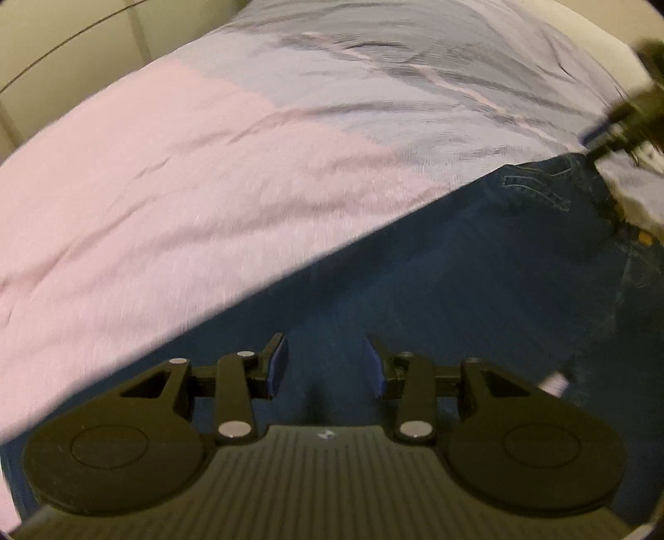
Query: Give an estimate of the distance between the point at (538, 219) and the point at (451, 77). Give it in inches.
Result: 15.0 inches
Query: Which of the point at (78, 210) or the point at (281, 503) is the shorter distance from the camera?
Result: the point at (281, 503)
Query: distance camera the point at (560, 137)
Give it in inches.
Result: 15.3 inches
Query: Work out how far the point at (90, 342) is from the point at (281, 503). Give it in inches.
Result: 11.8 inches
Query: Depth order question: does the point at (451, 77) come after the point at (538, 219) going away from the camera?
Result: yes
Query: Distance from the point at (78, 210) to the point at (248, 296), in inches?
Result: 12.0 inches
